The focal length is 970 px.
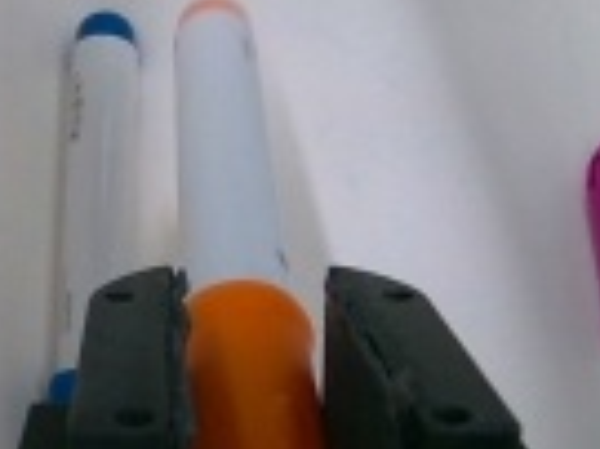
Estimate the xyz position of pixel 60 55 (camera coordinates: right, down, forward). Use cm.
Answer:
(-5.6, -4.0, 22.3)

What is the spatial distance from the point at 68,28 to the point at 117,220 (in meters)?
0.054

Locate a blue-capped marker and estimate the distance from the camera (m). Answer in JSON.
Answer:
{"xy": [100, 166], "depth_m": 0.207}

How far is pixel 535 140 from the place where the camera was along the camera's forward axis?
0.789 feet

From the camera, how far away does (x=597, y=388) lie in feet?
0.725

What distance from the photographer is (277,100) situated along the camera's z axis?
0.236 meters

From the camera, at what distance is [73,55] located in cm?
21.9

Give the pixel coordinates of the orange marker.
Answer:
(242, 415)

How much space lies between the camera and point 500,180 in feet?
0.773

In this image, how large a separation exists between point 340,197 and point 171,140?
4.2 centimetres

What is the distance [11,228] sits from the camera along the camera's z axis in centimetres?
19.4

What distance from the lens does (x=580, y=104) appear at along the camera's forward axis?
245 mm

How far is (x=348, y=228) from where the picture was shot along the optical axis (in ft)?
0.744

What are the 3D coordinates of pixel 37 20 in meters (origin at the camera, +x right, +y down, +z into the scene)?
(-0.061, -0.048, 0.221)
